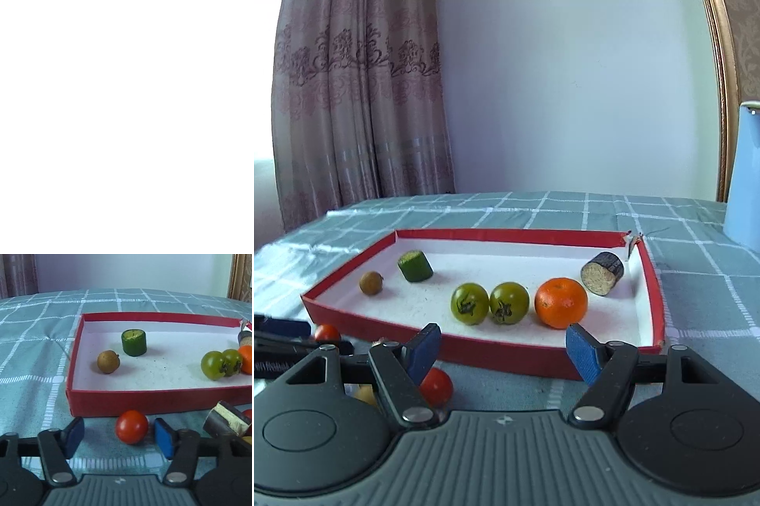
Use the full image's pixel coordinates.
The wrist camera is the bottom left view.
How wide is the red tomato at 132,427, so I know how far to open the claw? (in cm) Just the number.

2.6

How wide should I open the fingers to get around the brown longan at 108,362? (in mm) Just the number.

26

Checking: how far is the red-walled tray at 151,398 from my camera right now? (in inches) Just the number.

6.4

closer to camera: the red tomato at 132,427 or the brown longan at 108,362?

red tomato

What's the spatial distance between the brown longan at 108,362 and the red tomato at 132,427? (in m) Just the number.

0.093

